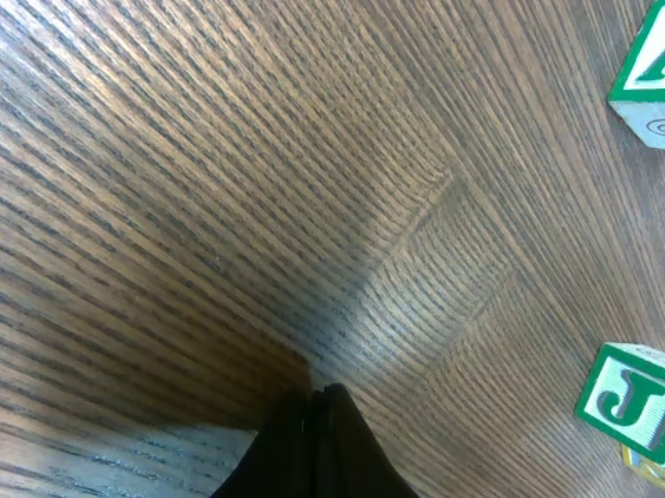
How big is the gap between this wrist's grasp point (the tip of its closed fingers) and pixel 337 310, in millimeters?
22

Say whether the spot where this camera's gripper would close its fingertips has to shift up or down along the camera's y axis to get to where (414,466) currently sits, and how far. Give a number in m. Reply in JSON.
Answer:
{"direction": "down", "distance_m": 0.027}

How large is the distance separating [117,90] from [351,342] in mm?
67

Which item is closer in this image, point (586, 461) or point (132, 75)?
point (132, 75)

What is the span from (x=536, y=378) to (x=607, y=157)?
0.234ft

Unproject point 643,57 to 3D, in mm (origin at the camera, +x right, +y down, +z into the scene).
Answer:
(81, -50, 119)

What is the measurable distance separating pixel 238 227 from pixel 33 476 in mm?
53

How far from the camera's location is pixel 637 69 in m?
0.12

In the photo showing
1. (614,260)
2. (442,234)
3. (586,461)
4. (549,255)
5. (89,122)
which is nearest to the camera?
(89,122)

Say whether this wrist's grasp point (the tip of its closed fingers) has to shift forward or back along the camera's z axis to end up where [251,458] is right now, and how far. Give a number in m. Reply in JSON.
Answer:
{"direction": "back", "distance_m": 0.032}

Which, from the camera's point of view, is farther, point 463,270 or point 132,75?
point 463,270

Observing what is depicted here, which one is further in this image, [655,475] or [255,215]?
[655,475]

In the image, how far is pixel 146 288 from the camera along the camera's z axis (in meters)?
0.07

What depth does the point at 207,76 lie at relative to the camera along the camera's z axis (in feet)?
0.23

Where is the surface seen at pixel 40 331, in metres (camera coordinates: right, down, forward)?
(-0.044, 0.013, 0.066)

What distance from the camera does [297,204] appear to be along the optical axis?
3.27 inches

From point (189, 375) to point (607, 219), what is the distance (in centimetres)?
13.1

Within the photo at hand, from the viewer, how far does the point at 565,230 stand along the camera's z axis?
5.16 inches

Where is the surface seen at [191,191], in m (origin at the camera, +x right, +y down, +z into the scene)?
(-0.023, -0.009, 0.072)

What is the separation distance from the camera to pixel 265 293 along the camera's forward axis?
0.279ft

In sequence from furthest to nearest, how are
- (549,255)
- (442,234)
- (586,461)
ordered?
1. (586,461)
2. (549,255)
3. (442,234)

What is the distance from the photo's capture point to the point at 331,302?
0.308 feet

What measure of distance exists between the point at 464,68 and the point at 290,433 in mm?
79

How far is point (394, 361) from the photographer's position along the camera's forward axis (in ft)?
0.36

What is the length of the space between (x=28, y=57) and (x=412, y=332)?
0.09 meters

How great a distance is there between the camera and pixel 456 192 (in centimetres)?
10.4

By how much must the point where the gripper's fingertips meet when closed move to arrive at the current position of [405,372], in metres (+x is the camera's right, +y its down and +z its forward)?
(0.023, -0.003, 0.017)
